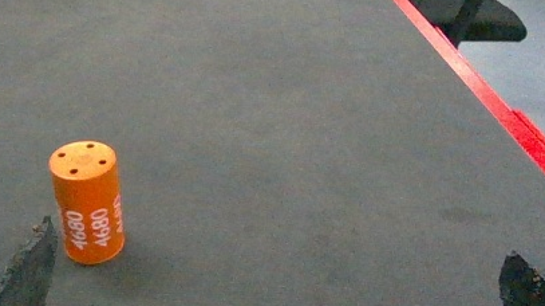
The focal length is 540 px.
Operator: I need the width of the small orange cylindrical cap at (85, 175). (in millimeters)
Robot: 41 millimeters
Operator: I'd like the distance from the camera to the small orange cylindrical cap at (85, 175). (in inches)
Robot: 14 inches
